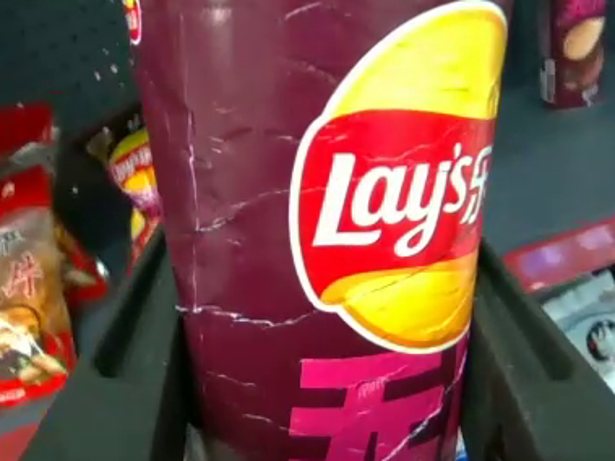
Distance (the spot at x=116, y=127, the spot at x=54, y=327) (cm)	24.4
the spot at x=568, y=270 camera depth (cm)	45.1
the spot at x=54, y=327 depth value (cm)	50.8
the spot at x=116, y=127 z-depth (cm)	61.1
